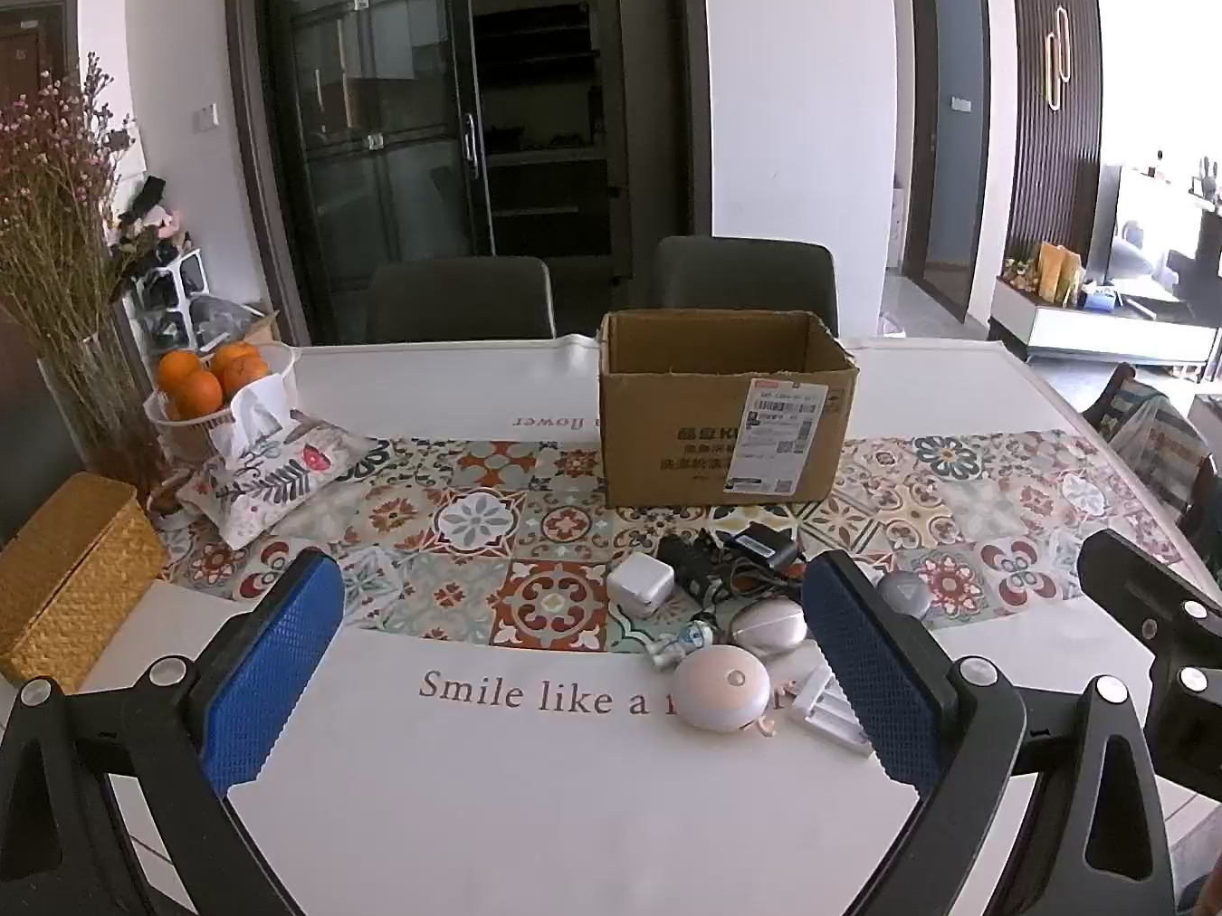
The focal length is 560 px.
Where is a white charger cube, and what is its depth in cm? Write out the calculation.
Pixel: (641, 580)
Edges: (618, 605), (662, 562)
Size in pixels = √((662 - 618)² + (605 - 562)²) = 62 px
Physical size ≈ 5.1 cm
Distance = focal length · physical size / size in pixels = 560 · 5.1 / 62 = 46.1 cm
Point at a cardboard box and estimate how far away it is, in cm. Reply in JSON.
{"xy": [706, 396], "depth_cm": 47.5}
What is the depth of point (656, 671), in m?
0.386
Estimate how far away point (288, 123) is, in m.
1.628
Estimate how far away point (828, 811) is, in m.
0.263
